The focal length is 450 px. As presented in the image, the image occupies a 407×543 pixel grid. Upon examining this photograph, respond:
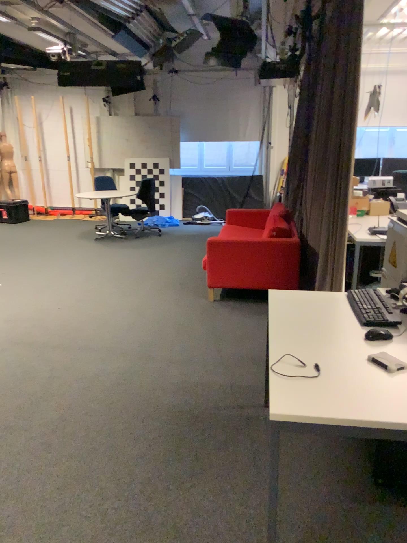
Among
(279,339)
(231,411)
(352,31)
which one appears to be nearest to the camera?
(279,339)

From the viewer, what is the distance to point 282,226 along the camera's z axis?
4348 millimetres

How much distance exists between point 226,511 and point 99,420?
95cm

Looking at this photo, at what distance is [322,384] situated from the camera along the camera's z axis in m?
1.52

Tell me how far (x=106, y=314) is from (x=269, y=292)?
6.86ft

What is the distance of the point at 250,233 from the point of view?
4441mm

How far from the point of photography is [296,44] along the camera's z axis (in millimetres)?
3627

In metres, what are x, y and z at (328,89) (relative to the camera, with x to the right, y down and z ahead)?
(0.98, -1.38, 3.51)

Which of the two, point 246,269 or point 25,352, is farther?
point 246,269

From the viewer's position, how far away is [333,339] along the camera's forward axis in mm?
1869

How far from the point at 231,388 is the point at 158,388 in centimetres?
46

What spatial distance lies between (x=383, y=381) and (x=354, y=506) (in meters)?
0.77

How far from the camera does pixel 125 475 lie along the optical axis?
2.12 meters

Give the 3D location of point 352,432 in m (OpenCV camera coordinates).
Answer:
(0.70, 0.79, 2.12)

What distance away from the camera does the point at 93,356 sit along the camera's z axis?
3.32m

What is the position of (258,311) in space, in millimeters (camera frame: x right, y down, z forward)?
(524, 433, 4203)

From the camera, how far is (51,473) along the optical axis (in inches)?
84.2

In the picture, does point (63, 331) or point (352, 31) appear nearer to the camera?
point (352, 31)

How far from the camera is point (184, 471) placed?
2.15 meters

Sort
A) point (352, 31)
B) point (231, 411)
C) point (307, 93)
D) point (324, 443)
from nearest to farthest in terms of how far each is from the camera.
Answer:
point (324, 443) < point (231, 411) < point (352, 31) < point (307, 93)

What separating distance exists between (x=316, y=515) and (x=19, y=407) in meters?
1.76

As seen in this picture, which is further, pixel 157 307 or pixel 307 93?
pixel 157 307

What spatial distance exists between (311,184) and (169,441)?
2.58 metres
